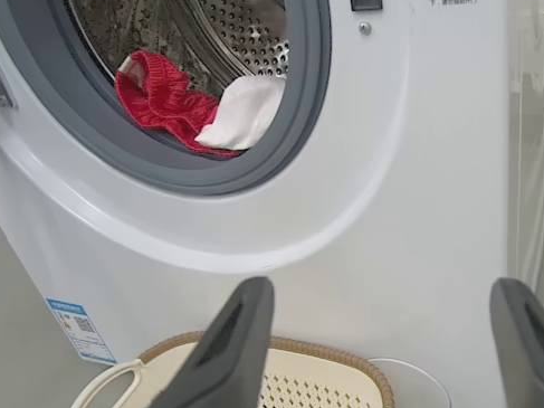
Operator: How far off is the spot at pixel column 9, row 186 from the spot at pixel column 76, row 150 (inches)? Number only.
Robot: 4.4
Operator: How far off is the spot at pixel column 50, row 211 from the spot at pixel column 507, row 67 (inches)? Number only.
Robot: 19.6
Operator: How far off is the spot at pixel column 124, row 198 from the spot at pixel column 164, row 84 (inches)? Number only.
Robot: 4.8
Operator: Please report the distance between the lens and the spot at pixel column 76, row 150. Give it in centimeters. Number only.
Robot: 58.2
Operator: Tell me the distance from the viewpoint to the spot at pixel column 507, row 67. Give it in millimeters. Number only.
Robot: 321
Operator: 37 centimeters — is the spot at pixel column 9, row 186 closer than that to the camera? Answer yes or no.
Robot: no
